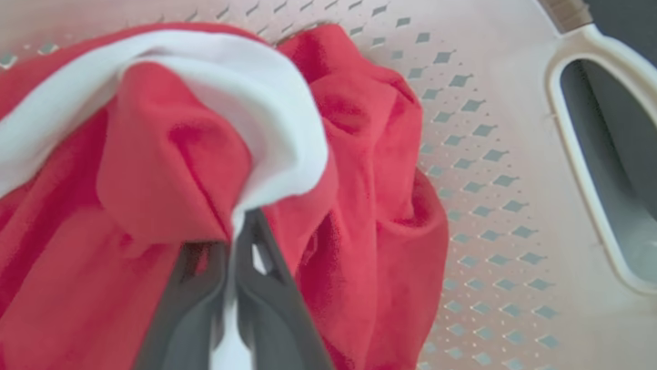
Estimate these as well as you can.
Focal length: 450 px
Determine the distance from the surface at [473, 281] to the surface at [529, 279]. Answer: about 2.3 cm
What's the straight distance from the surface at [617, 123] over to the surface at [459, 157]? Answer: about 23.0 cm
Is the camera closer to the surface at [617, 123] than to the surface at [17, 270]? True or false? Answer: false
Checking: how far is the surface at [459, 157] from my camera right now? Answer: about 20.1 cm
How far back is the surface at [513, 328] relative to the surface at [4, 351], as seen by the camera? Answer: about 9.8 cm
